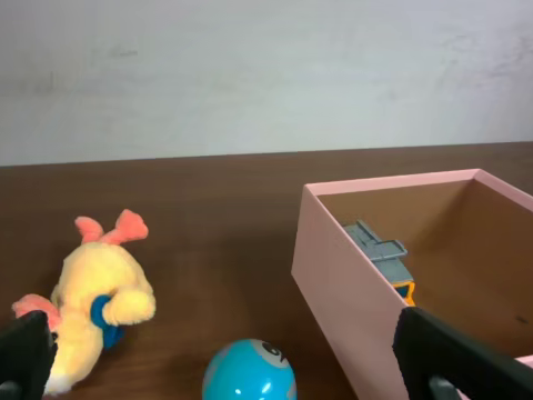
(1) Does a push to the right in the image carry the plush toward or away from the ball?
Solution: toward
(2) Measuring each object's horizontal distance from the right edge of the image, which is closer, the plush or the ball?
Solution: the ball
(3) Picture a shutter sliding up over the image from the bottom. Which gets covered first: the plush or the ball?
Solution: the ball
